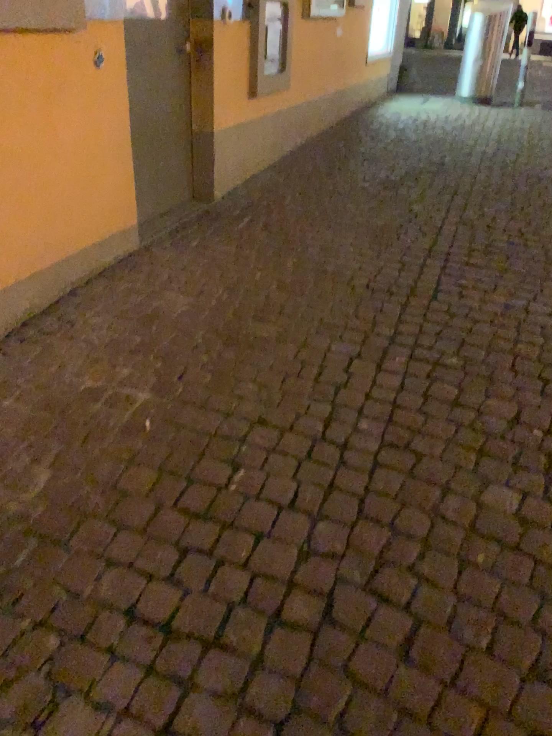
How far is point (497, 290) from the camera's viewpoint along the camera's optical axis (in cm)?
308

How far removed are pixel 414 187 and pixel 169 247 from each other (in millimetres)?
2281

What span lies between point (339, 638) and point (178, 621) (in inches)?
14.6

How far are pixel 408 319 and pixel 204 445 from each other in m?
1.25

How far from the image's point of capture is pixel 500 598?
1.47 m

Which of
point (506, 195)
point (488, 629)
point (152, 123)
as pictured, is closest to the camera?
point (488, 629)

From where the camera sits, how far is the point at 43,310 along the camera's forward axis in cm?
261

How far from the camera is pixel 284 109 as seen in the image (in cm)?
485

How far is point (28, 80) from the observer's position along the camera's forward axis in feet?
7.45

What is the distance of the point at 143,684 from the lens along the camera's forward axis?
1.28 metres

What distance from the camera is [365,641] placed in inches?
54.2

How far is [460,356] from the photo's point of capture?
248 cm

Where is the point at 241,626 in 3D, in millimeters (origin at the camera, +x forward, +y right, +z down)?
(1406, -77, 615)

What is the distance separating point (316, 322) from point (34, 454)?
4.32ft

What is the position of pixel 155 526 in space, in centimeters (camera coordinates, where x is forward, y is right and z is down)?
(165, -32, 45)

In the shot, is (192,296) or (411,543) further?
(192,296)

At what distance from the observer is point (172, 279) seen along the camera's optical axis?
3014mm

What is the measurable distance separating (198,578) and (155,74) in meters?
2.80

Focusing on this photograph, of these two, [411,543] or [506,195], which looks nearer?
[411,543]

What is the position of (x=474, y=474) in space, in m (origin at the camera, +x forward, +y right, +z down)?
(1.86, 0.61, 0.35)

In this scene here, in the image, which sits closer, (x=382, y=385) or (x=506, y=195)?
(x=382, y=385)

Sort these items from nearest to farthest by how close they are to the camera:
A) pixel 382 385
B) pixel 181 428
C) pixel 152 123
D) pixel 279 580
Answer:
pixel 279 580
pixel 181 428
pixel 382 385
pixel 152 123

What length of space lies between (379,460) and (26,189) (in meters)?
1.69
